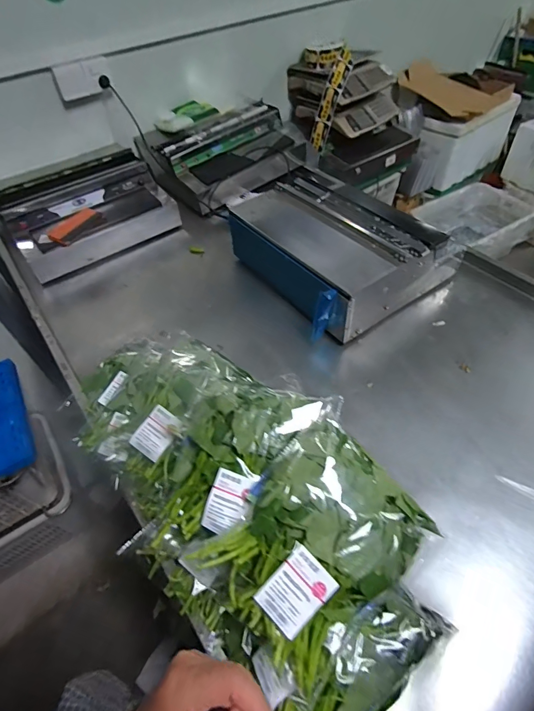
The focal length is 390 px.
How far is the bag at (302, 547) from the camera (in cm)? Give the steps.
Edge pixels: (253, 490), (421, 659)
Real span ≈ 30.4 cm
Apparent span = √((421 − 253)² + (659 − 490)²) = 238 px
Depth = focal length × real span ÷ apparent span = 390 × 30.4 ÷ 238 = 49.8 cm
